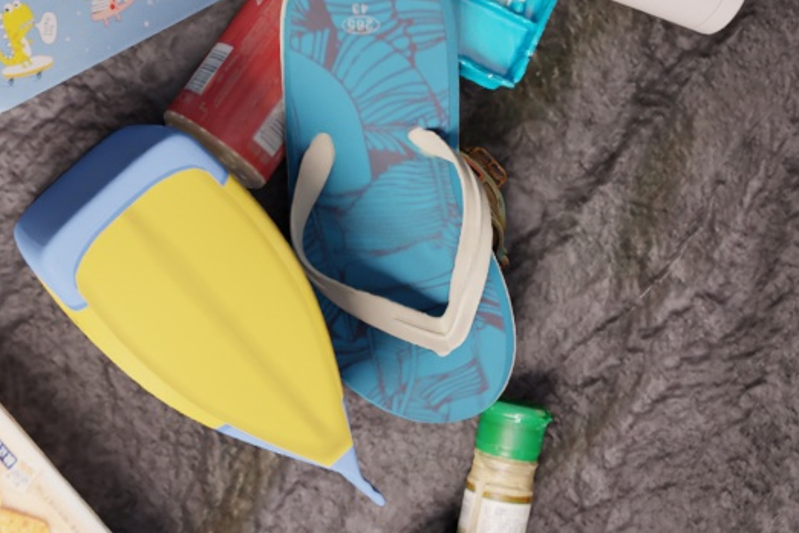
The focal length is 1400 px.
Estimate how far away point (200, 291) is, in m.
0.67
